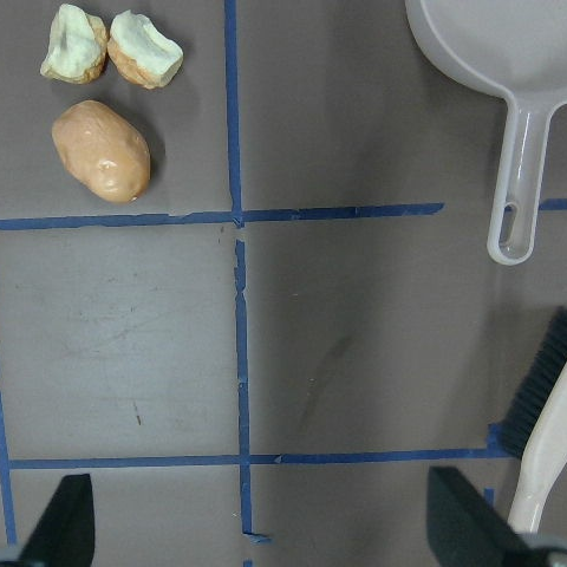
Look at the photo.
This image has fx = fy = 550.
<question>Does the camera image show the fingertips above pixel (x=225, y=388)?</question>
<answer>No.</answer>
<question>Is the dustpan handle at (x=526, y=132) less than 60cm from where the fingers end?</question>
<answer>Yes.</answer>
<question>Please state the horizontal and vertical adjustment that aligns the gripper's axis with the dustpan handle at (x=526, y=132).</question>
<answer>22.1cm to the right and 14.4cm up.</answer>
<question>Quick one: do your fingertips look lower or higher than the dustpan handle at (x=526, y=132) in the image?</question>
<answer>Lower.</answer>
